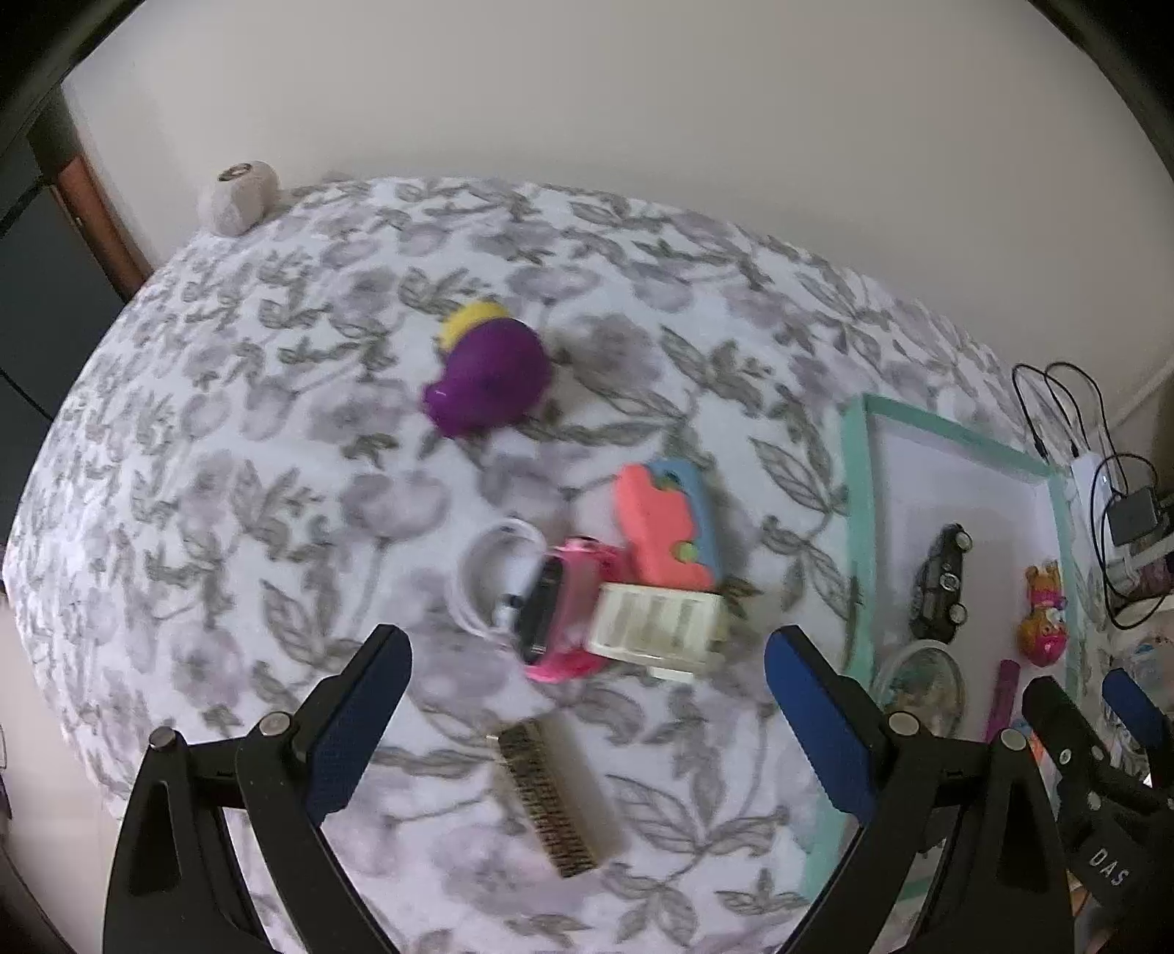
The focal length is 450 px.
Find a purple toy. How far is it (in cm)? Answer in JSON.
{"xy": [499, 365], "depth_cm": 21.1}
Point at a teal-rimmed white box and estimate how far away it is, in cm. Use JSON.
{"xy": [910, 422], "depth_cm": 23.7}
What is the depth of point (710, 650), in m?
0.16
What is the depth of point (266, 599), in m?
0.21
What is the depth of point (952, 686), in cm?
16.3
